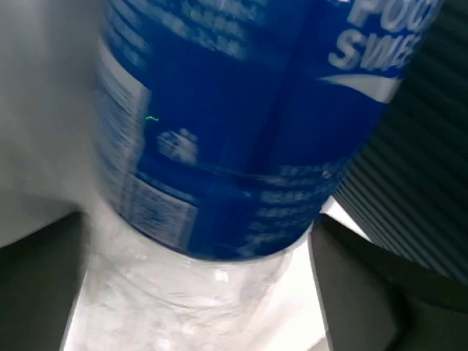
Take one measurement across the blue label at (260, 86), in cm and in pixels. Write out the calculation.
Physical size ~ 5.7 cm
Opposite edges: (100, 63), (384, 104)
Size in the image = sqrt((384 - 100)**2 + (104 - 63)**2) = 287 px
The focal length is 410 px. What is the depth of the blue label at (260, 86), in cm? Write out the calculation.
Depth = focal length * physical size / size in the image = 410 * 5.7 / 287 = 8.1 cm
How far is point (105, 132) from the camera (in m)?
0.09
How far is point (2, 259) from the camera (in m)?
0.10
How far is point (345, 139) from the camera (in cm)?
8.3
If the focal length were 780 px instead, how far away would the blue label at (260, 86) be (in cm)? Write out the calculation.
Depth = focal length * physical size / size in the image = 780 * 5.7 / 287 = 15.5 cm
